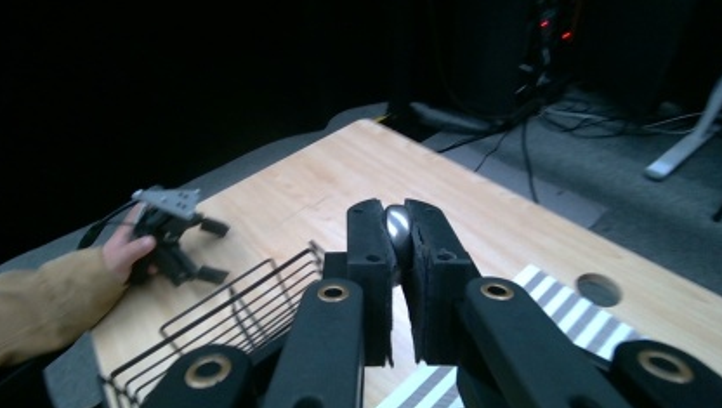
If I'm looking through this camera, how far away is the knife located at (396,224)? In camera coordinates, the knife located at (396,224) has a depth of 96 millimeters.
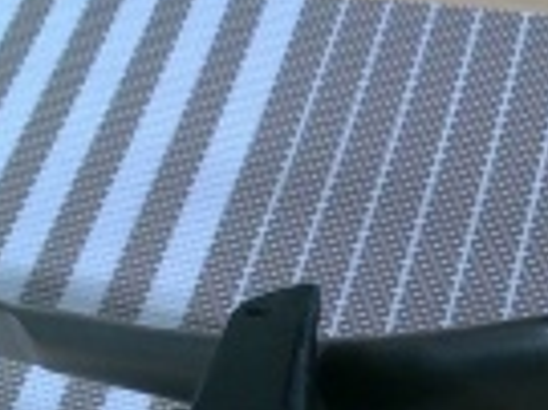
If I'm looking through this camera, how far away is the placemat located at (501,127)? In camera coordinates, the placemat located at (501,127) has a depth of 219 millimeters.
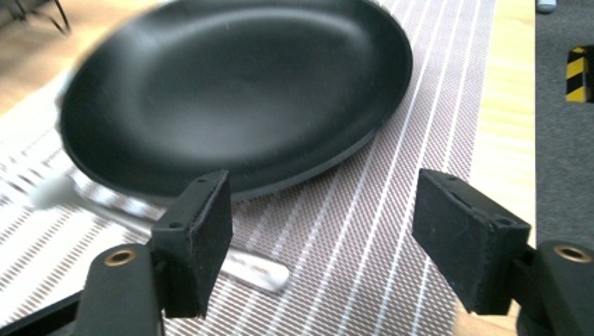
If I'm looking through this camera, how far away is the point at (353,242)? In camera coordinates, the point at (353,242) has a depth of 146 millimeters.
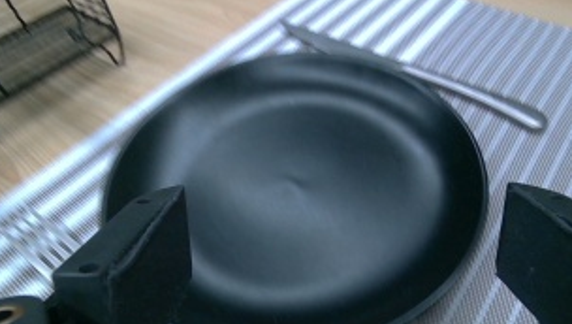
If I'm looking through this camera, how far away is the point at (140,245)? In camera coordinates, the point at (140,245) has a depth of 73 millimeters.
